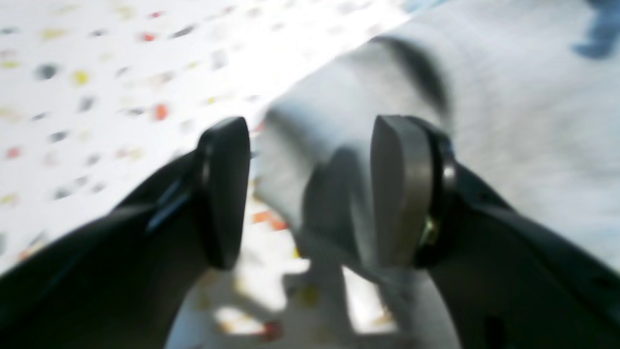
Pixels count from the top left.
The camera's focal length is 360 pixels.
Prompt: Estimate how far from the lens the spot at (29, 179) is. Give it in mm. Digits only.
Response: 217

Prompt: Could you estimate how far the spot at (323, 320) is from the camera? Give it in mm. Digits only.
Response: 185

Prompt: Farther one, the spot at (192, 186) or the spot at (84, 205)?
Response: spot at (84, 205)

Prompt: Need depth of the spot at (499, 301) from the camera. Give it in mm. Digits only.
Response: 67

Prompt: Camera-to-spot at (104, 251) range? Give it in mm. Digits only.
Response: 64

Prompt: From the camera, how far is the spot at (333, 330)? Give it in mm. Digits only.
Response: 184

